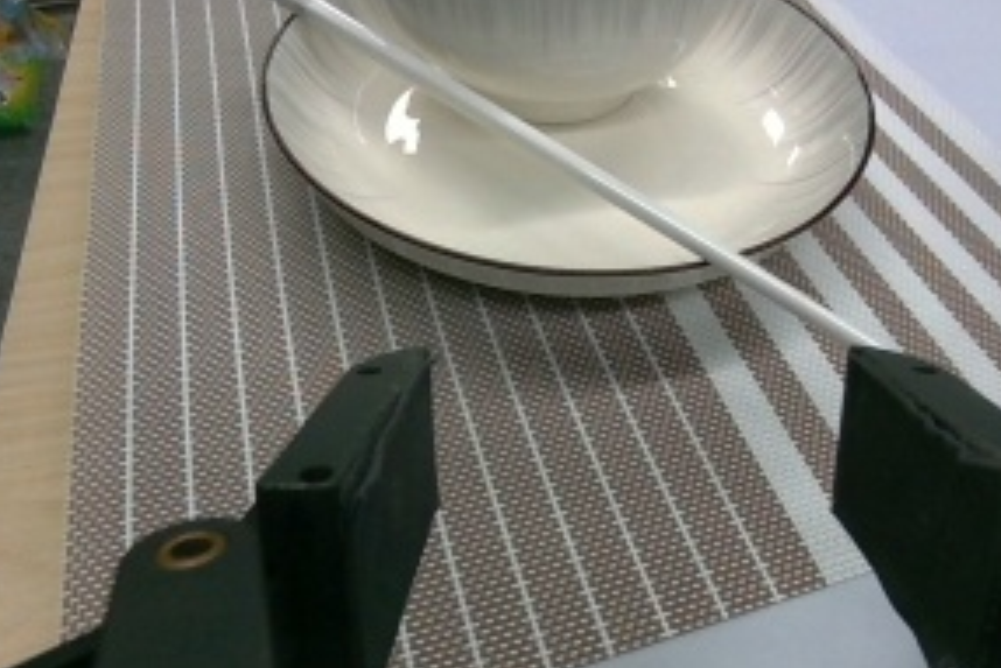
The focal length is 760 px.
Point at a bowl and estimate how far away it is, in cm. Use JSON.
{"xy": [554, 15], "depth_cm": 19.2}
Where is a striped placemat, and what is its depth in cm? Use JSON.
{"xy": [537, 452], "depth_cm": 18.2}
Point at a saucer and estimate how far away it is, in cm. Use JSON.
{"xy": [747, 138], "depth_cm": 25.4}
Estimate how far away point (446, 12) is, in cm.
19.9
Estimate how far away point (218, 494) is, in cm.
17.0
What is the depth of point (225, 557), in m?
0.065
